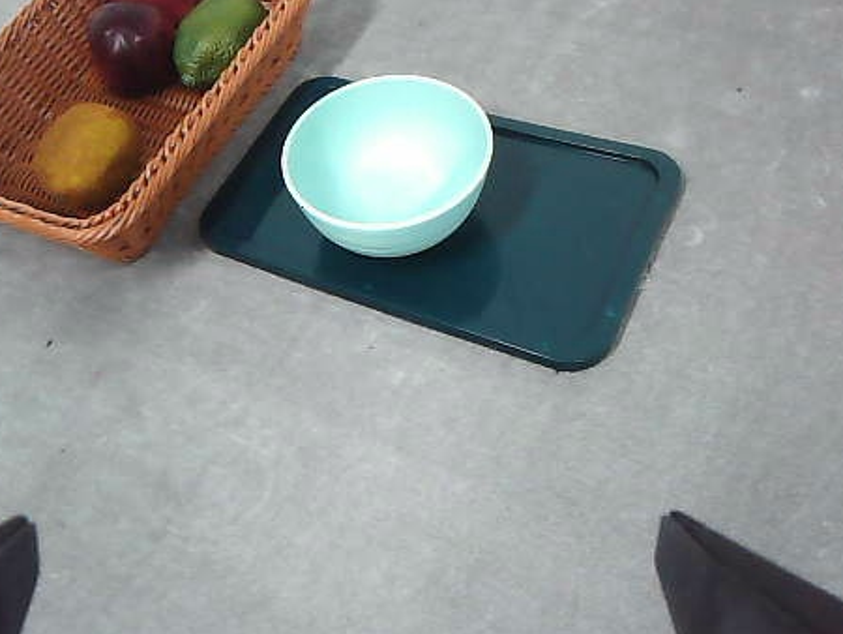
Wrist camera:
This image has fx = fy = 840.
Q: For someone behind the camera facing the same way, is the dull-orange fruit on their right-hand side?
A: No
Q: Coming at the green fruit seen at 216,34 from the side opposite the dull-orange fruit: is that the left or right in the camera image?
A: Right
